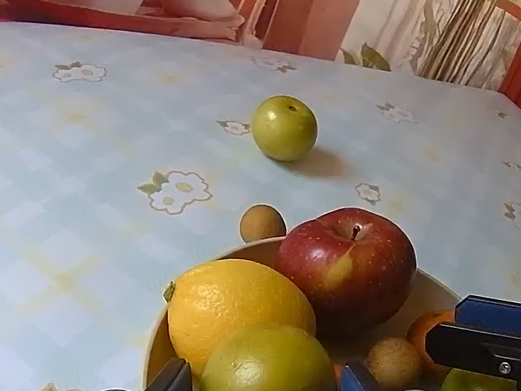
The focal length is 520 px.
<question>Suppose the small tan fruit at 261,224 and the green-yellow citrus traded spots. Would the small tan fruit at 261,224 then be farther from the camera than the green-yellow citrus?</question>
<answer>no</answer>
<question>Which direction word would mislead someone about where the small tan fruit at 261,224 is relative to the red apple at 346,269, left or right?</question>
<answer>right</answer>
